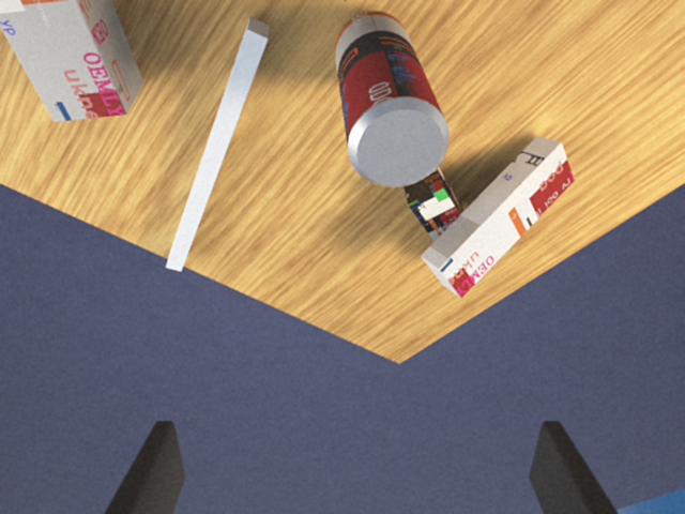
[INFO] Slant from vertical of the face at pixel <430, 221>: 90 degrees
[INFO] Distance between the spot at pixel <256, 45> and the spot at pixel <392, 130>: 132 mm
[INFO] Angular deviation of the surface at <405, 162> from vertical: 90 degrees
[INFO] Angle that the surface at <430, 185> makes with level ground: 90 degrees
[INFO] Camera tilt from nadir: 45 degrees
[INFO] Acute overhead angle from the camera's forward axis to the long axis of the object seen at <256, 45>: 31 degrees
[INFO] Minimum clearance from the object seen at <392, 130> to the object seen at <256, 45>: 46 mm
